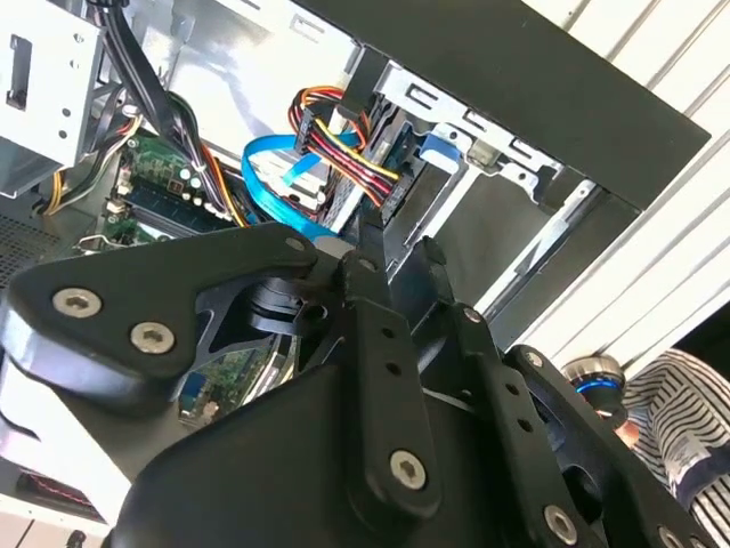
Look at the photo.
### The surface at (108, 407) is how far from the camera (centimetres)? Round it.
7 cm

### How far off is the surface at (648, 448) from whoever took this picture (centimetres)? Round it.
78 cm

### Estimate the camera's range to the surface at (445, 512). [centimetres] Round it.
7 cm

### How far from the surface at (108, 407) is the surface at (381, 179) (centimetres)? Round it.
15 cm

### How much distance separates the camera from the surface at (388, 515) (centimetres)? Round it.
6 cm

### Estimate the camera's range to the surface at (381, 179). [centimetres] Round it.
20 cm

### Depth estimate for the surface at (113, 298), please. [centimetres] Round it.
7 cm

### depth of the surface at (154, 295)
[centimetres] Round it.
8 cm

